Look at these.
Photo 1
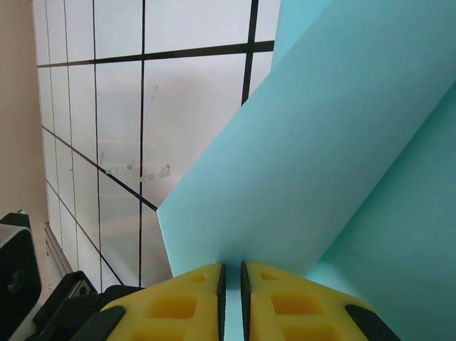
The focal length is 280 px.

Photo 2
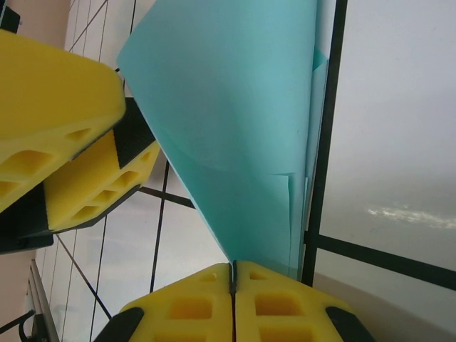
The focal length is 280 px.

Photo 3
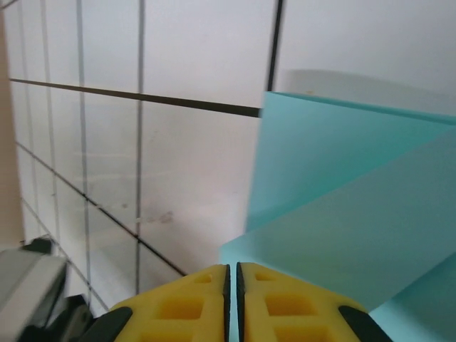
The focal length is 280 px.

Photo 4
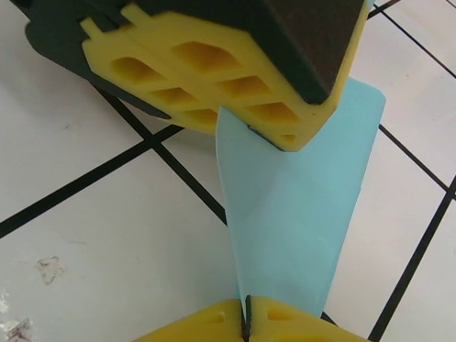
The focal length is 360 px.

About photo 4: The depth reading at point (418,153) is 177 mm.
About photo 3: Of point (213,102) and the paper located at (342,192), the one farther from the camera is point (213,102).
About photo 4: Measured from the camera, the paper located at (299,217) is 127 mm away.
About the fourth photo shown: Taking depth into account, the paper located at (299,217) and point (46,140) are 87 mm apart.
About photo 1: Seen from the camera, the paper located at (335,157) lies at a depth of 86 mm.
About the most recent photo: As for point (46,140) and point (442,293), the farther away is point (442,293).
